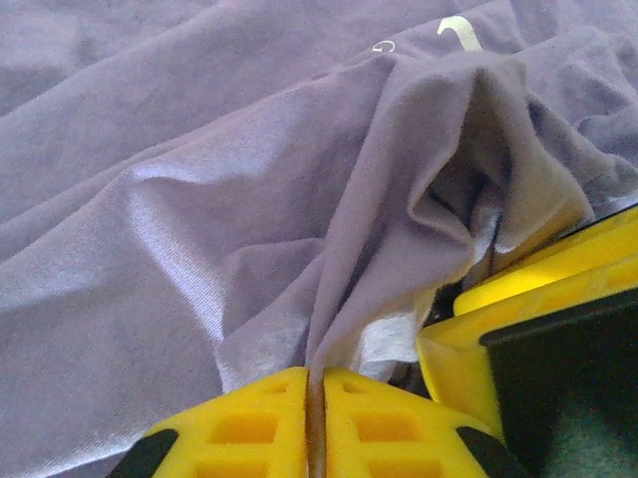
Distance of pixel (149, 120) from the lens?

12.8 cm

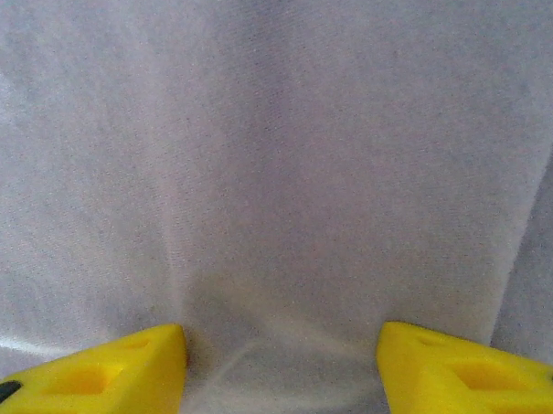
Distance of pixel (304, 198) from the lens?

8.2 cm

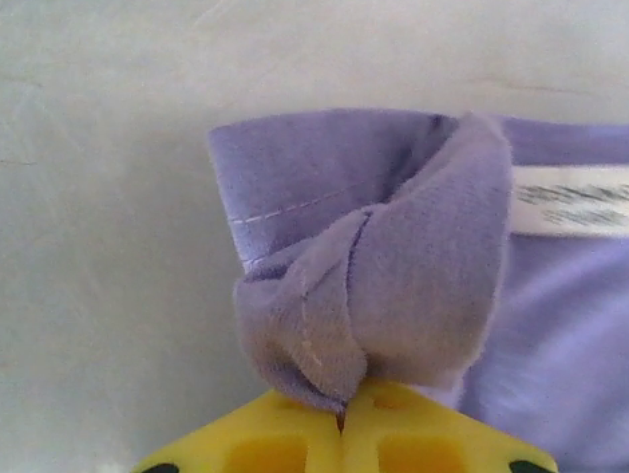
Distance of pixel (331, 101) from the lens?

13.2 cm

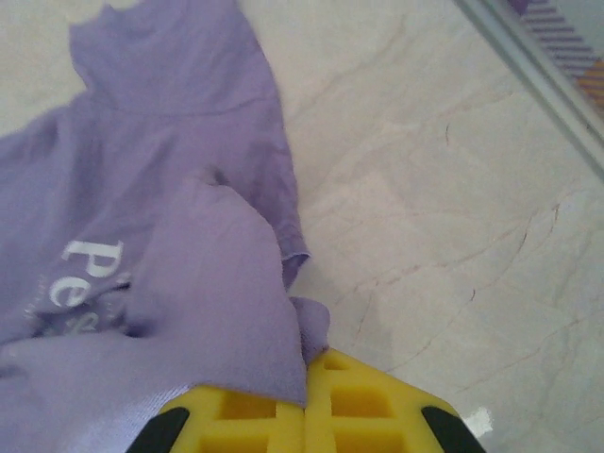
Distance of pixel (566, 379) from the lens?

26.6 cm

